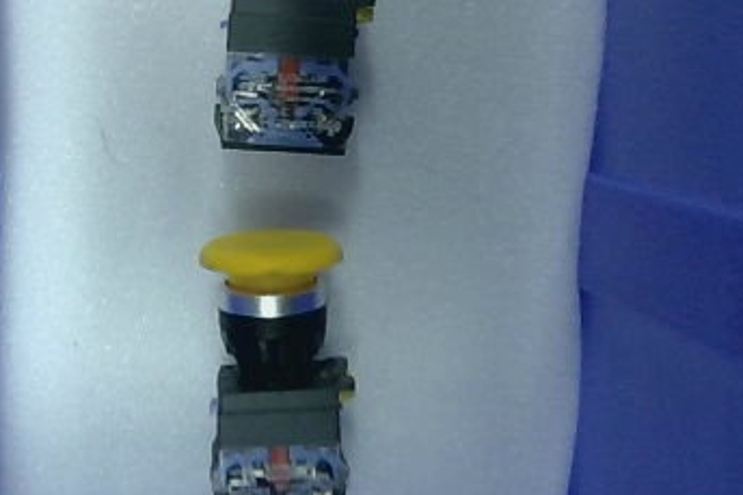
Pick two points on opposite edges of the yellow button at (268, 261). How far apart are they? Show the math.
Actual size ≈ 3.8 cm
Edges: (199, 261), (340, 261)
Apparent size = 340 - 199 = 141 px
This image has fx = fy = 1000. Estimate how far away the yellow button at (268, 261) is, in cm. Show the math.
Depth = focal length × actual size / apparent size = 1000 × 3.8 / 141 = 27.0 cm
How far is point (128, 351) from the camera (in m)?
0.292
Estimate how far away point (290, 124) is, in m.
0.253
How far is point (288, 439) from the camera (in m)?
0.263
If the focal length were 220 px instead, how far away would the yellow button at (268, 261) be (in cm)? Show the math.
Depth = focal length × actual size / apparent size = 220 × 3.8 / 141 = 5.9 cm
